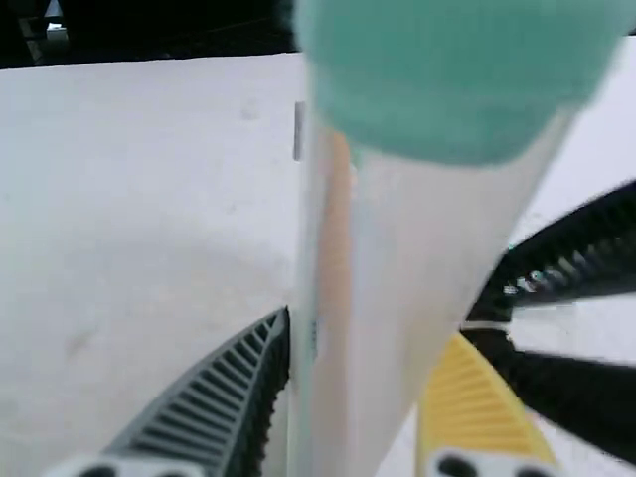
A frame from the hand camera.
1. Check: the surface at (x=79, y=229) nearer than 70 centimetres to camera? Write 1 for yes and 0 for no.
1
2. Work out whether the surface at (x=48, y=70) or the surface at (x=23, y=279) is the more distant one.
The surface at (x=48, y=70).
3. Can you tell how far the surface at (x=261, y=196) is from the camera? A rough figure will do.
~33 centimetres.
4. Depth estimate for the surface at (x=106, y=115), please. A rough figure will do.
~38 centimetres.
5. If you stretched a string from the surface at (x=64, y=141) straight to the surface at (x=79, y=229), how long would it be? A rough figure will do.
~10 centimetres.
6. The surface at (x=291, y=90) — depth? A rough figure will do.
~43 centimetres.
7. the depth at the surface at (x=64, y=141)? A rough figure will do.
~35 centimetres.
